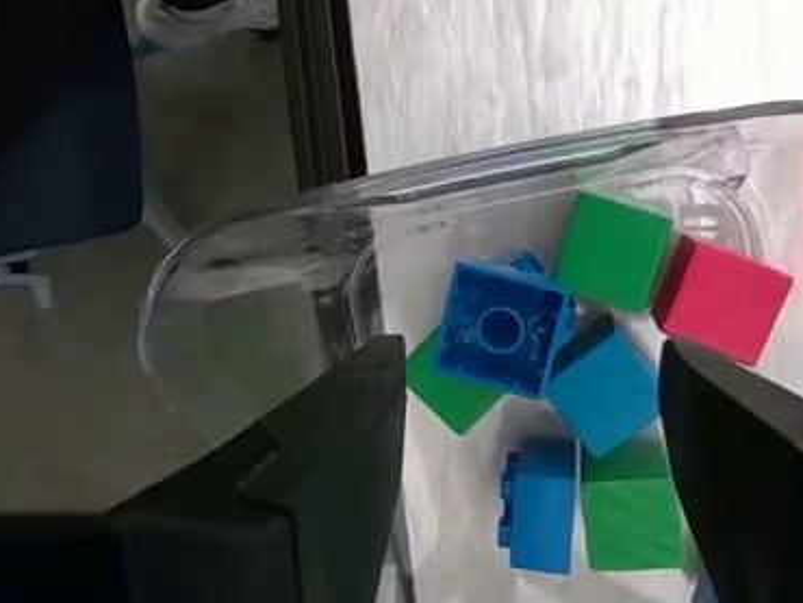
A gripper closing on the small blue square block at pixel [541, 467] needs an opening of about 2.2 cm.
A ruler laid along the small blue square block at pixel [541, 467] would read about 4.3 cm.
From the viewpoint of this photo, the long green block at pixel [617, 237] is 20.8 cm away.
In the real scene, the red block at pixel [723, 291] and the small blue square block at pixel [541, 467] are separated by 8.1 cm, point to point.
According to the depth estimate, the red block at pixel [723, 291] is 21.2 cm from the camera.
